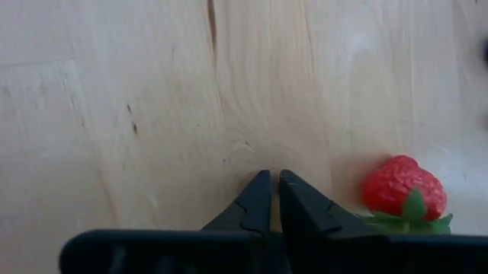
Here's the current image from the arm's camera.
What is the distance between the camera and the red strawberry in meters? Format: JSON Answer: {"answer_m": 0.105}
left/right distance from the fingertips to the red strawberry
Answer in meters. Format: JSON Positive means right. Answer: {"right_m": 0.052}
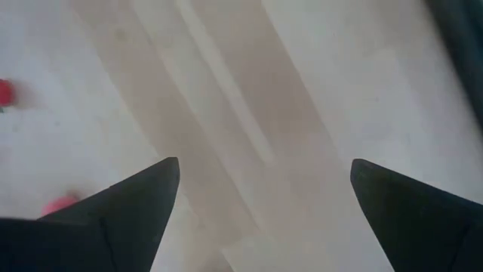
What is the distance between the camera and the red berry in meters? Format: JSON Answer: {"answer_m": 0.224}
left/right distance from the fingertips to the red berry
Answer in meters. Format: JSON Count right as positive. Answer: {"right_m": -0.227}
